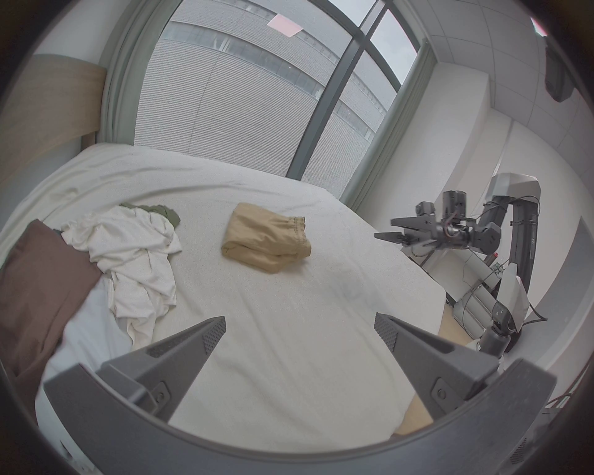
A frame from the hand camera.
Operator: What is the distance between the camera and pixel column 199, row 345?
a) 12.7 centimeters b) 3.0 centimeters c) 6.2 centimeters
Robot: c
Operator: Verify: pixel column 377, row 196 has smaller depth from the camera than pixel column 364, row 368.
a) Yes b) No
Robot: b
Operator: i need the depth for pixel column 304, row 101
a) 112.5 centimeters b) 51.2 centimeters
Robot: a
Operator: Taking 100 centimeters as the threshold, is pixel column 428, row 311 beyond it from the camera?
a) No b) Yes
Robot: a
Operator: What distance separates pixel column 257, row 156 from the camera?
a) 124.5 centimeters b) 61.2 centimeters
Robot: a
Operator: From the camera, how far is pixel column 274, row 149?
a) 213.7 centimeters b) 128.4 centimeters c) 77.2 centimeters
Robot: b
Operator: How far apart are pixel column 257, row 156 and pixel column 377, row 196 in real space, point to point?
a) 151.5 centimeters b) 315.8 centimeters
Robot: a
